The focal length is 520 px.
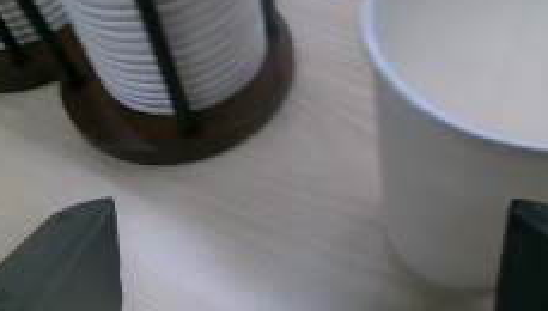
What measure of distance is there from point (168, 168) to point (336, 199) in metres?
0.070

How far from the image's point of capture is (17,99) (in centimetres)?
25.1

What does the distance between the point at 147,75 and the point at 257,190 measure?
0.199 feet

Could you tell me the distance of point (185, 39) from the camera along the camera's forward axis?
0.188 m

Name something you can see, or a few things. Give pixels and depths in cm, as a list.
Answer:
- single white paper cup [546, 99]: 15.9 cm

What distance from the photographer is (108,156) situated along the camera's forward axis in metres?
0.223

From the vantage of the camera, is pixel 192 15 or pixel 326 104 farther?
pixel 326 104

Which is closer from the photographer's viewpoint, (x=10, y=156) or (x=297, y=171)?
(x=297, y=171)

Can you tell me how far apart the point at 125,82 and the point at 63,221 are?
5.09 inches

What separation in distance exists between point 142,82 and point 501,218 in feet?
0.448

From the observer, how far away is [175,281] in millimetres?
184

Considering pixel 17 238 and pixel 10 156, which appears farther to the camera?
pixel 10 156

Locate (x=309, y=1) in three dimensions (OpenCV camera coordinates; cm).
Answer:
(1.8, -7.7, 26.8)

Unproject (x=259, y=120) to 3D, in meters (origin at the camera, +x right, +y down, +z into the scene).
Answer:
(-0.006, -0.014, 0.219)

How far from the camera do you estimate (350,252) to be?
183mm

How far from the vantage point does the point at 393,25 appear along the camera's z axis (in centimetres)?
14.0

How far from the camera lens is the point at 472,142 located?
0.344ft

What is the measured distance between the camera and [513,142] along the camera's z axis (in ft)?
0.331
